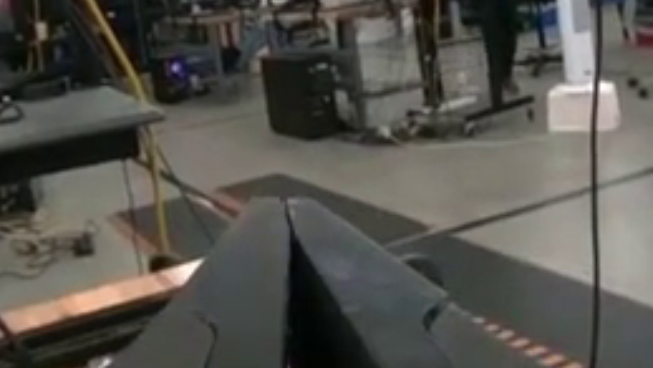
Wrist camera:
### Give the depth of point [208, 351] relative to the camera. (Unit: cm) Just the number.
7

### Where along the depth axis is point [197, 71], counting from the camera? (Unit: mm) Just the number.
5528

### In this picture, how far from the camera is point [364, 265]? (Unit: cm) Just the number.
9

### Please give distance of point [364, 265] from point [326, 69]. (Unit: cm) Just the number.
466

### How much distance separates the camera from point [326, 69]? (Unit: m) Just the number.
4.70

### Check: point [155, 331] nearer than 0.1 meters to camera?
yes

